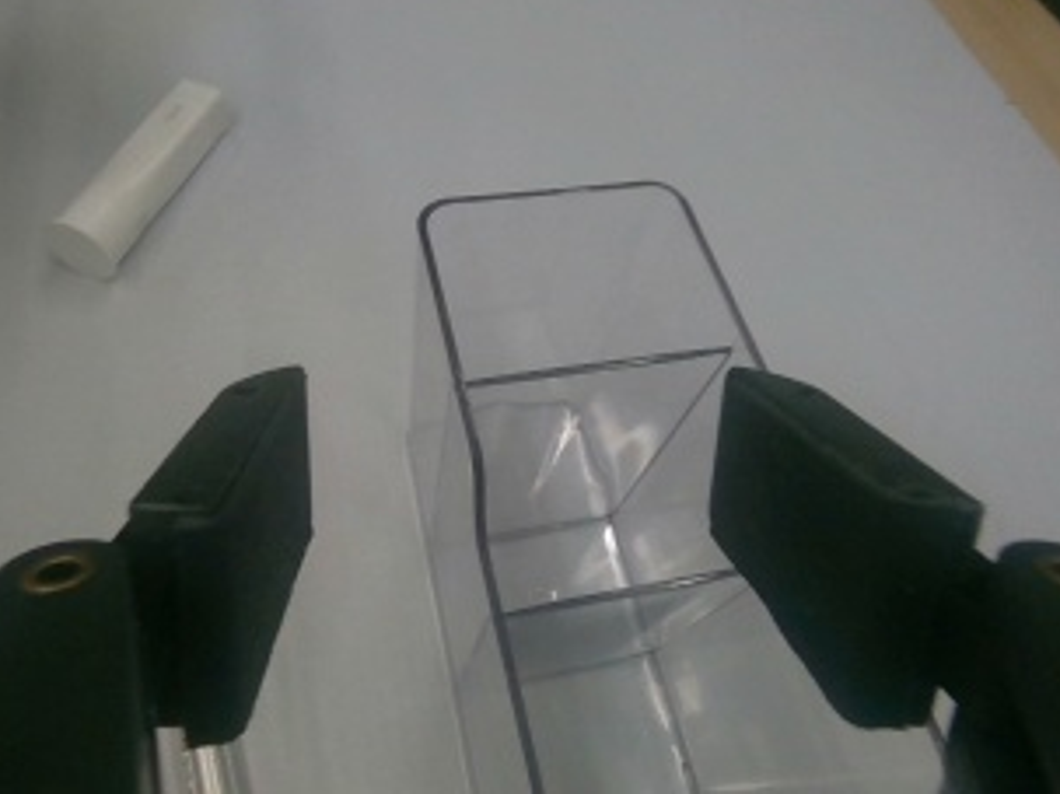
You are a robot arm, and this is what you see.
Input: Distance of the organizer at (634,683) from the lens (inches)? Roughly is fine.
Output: Somewhere near 8 inches.
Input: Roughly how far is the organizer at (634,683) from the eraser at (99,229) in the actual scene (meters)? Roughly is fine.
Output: roughly 0.22 meters
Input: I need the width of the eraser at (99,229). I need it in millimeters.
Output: Just about 24 millimeters.
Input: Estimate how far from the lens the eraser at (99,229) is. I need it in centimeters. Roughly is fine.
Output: Somewhere near 26 centimeters.
